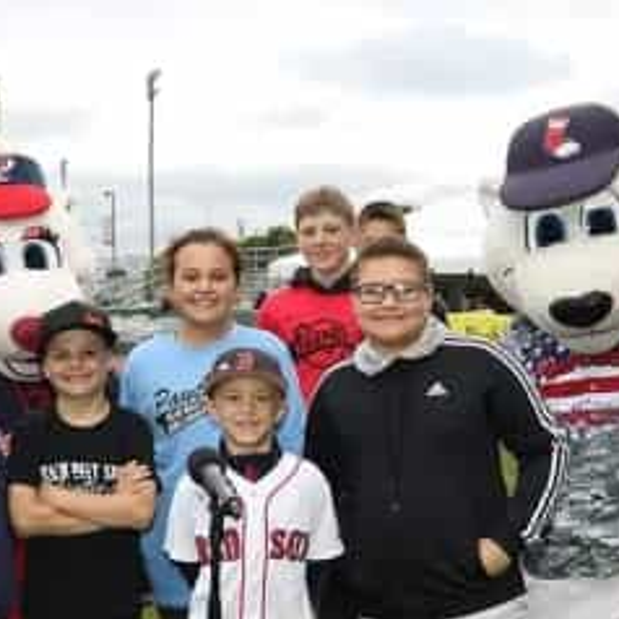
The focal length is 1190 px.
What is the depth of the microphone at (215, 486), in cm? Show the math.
Edges: (199, 448), (234, 518)
True span across the view ≈ 14.4 cm
Span in the image = √((234 − 199)² + (518 − 448)²) = 78 px
Depth = focal length × true span / span in the image = 1190 × 14.4 / 78 = 219.7 cm
